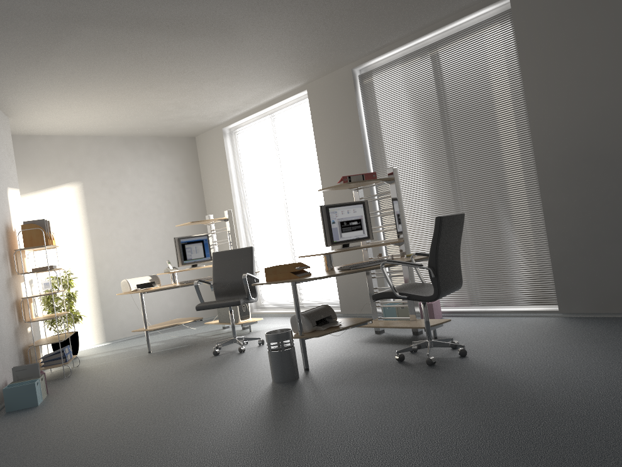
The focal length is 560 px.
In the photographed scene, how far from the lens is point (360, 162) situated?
6.60 metres

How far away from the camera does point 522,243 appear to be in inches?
208

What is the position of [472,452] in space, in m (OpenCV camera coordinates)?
(0.70, 0.95, 2.42)

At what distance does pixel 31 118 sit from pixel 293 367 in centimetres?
482

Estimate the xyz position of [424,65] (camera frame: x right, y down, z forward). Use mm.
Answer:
(1193, -1773, 5882)

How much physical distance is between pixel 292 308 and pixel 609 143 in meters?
4.65

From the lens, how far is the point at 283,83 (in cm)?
693

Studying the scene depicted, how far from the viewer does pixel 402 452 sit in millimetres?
2538

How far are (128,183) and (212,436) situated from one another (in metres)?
5.95

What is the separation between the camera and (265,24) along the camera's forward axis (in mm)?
4999

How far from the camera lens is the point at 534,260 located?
17.1ft

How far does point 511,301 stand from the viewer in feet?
17.8

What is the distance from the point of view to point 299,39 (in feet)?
18.1

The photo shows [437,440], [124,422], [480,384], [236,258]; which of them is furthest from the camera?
[236,258]

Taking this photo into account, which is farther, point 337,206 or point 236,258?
point 236,258

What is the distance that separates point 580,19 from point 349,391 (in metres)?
3.57

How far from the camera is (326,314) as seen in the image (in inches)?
185

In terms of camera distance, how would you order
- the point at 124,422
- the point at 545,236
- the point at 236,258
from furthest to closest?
the point at 236,258, the point at 545,236, the point at 124,422

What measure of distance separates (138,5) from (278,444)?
3.36 meters

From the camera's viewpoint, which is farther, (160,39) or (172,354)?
(172,354)

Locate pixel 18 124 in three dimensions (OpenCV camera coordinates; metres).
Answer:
(-3.64, -1.36, 6.93)

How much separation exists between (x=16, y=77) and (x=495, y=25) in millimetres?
4589
